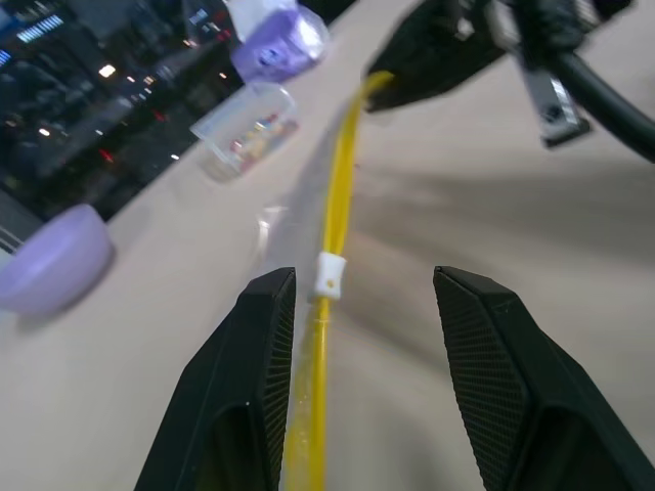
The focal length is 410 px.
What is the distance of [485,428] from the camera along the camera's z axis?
72 millimetres

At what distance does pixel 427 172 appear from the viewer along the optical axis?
10.75 inches

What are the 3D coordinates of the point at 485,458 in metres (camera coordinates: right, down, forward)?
(0.028, 0.038, 0.073)

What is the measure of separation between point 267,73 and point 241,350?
1.959ft

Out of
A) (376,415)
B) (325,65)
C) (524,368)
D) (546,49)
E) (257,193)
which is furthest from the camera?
(325,65)

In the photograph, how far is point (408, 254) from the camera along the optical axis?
230 millimetres

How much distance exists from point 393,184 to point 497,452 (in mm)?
229

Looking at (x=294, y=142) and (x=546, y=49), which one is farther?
(x=294, y=142)

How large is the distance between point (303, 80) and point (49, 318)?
0.426m

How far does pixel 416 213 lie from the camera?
251mm

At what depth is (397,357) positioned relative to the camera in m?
0.187

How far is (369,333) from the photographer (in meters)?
0.204

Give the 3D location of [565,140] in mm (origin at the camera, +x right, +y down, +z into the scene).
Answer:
(77, -35, 130)

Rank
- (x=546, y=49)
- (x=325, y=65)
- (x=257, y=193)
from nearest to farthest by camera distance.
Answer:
(x=546, y=49) → (x=257, y=193) → (x=325, y=65)

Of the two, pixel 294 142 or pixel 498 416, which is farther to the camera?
pixel 294 142

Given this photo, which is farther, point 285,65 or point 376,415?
point 285,65

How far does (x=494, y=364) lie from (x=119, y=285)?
41.1 centimetres

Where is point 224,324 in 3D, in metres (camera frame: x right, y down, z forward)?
(-0.018, 0.014, 0.072)

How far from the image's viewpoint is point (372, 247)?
25.0cm

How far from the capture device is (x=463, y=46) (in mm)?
158

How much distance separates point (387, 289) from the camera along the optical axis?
0.220 metres

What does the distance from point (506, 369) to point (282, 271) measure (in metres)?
0.053

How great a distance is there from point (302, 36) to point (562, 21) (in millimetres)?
517
